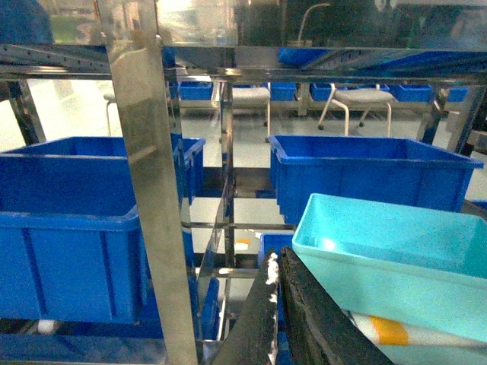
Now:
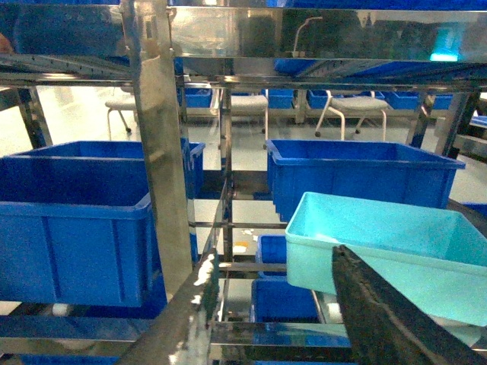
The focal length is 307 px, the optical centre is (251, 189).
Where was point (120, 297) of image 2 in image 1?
[111, 314]
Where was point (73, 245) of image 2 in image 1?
[58, 259]
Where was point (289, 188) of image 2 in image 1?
[294, 188]
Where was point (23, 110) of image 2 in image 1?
[14, 104]
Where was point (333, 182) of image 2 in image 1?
[341, 182]
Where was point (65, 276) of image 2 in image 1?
[51, 292]
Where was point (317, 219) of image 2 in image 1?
[325, 222]
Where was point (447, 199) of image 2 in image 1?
[462, 201]
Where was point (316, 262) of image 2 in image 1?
[326, 275]
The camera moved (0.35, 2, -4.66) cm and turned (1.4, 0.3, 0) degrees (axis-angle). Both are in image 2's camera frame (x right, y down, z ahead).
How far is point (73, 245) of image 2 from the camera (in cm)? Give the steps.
In image 1: (58, 259)
Lens distortion: small
Without the rotation = (58, 259) rotated by (-1.4, -0.3, 0) degrees = (55, 267)
Shift in y = 267 - 245 = 22 px
Pixels from centre = 267 - 189 = 78 px
Depth = (focal length * move down - pixels from centre * move ahead) / shift = (307 * 2 - 78 * (-4.66)) / 22 = (614 - (-363.48)) / 22 = 977.48 / 22 = 44.4 cm
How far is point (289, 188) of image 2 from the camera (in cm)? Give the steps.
In image 1: (294, 188)
Lens distortion: small
Without the rotation = (294, 188) rotated by (-1.4, -0.3, 0) degrees = (292, 196)
Shift in y = 196 - 188 = 8 px, too small to triangulate
Estimated depth ≈ 78.6 cm
